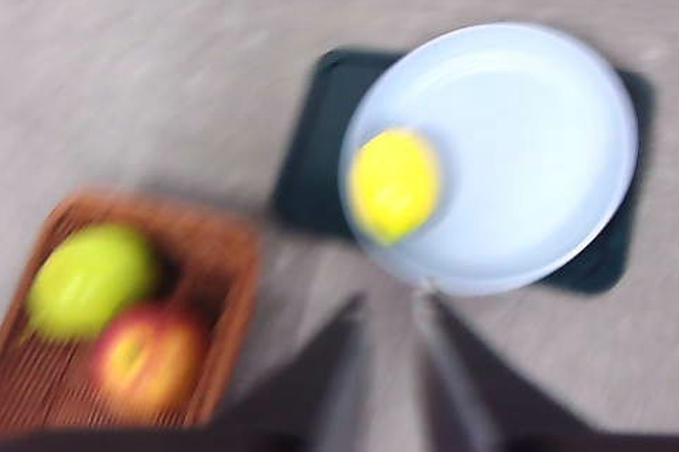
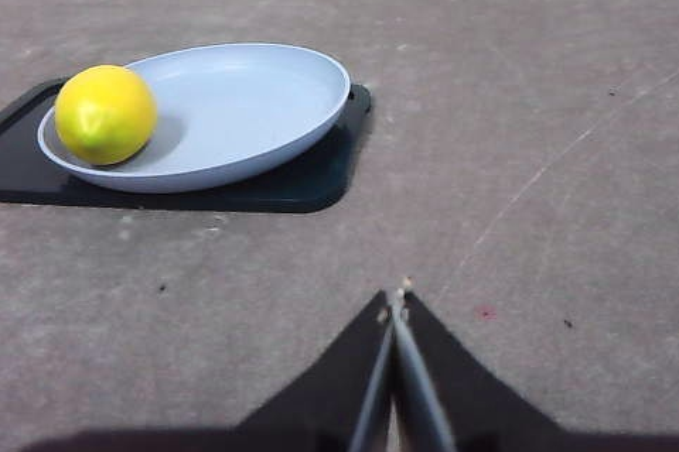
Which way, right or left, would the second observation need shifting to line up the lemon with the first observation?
right
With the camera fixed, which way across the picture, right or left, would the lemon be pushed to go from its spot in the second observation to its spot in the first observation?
right
